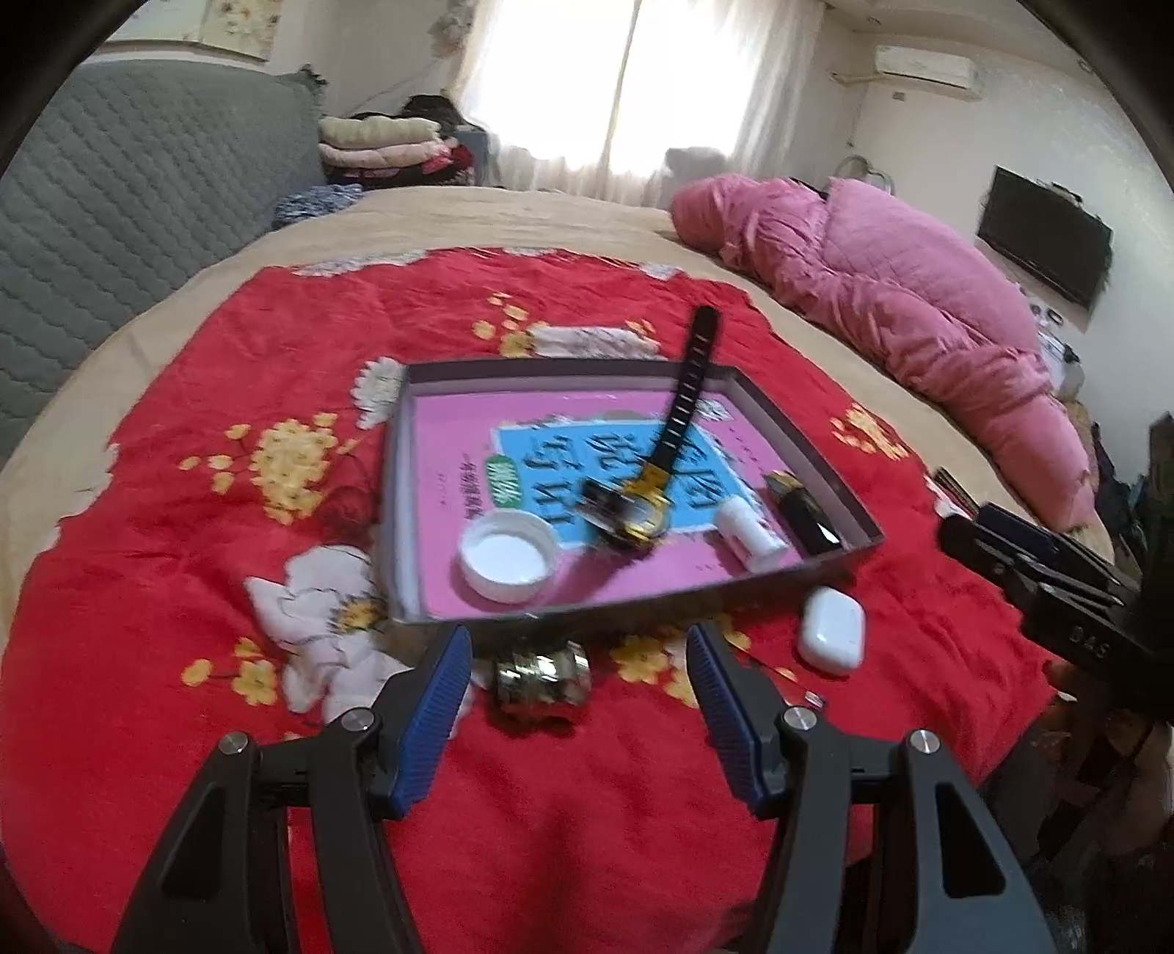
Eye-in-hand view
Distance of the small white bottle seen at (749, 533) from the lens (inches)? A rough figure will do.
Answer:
10
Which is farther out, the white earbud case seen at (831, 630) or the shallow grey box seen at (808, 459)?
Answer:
shallow grey box
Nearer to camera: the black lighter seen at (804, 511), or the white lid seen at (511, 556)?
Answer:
white lid
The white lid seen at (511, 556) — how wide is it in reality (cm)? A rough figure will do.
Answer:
5
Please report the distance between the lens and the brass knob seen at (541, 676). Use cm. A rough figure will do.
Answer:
17
